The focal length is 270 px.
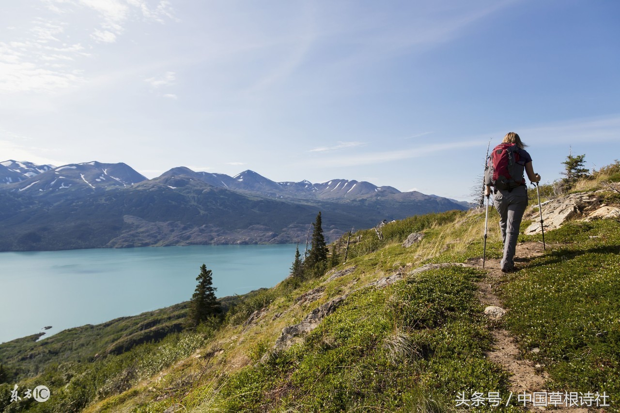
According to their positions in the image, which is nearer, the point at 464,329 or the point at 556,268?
the point at 464,329

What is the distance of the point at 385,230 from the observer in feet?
107

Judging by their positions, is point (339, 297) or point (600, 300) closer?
point (600, 300)

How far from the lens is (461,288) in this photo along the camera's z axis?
21.9 ft

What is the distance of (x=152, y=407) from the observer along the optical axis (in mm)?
6547

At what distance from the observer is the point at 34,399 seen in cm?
1462

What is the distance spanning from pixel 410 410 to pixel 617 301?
4.47 meters

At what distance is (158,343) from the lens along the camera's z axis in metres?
44.8

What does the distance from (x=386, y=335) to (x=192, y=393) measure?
451 centimetres

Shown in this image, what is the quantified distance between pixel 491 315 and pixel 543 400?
2.17 meters

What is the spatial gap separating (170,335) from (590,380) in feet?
155

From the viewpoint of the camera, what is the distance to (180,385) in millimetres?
7797

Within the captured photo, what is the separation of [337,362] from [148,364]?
17.1 m

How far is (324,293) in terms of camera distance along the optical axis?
14.6m

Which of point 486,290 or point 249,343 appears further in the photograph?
point 249,343

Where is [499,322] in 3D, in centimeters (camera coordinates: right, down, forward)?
(384, 235, 546)

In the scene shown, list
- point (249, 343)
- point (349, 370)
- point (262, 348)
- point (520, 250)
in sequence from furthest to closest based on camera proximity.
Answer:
point (249, 343) > point (520, 250) > point (262, 348) > point (349, 370)

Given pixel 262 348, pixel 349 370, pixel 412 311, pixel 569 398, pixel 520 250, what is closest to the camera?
pixel 569 398

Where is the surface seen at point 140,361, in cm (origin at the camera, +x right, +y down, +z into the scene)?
(-1261, 1154, 1997)

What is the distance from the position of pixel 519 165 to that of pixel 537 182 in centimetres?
92

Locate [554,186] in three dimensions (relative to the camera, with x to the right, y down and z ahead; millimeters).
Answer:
(17945, -1458, 19750)

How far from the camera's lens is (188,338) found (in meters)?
20.0

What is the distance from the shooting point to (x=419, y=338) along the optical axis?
16.8ft
